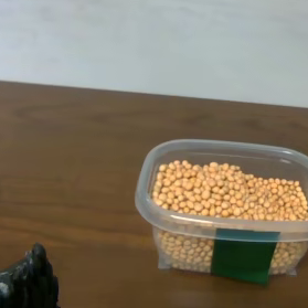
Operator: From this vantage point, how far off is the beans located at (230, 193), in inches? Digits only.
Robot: 12
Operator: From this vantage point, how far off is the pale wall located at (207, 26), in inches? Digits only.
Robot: 22
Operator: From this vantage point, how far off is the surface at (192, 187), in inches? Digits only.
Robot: 12
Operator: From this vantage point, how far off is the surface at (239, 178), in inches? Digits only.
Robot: 12
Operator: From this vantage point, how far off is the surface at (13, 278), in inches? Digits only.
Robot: 3
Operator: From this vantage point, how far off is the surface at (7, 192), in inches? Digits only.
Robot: 16
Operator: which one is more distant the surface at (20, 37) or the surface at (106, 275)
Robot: surface at (20, 37)
